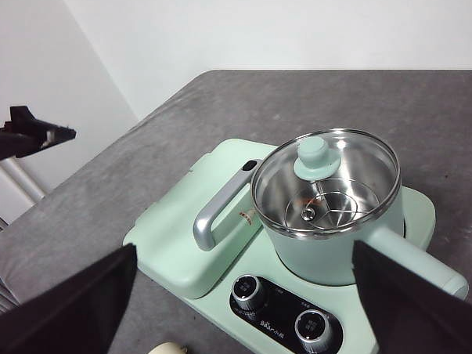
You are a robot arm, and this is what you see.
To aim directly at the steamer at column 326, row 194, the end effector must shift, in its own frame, down.
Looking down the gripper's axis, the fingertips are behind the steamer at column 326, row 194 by 250 mm.
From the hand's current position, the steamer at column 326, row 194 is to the right.
